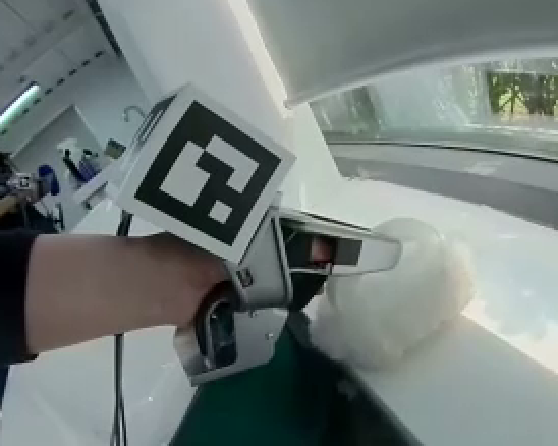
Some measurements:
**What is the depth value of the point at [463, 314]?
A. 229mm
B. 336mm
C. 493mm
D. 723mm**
A.

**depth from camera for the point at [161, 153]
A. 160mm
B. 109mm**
A.

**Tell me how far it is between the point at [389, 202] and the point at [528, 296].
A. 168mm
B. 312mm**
B.

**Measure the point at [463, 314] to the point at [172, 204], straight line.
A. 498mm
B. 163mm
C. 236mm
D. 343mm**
C.

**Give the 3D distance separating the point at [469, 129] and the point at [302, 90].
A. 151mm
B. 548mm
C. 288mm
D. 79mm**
C.

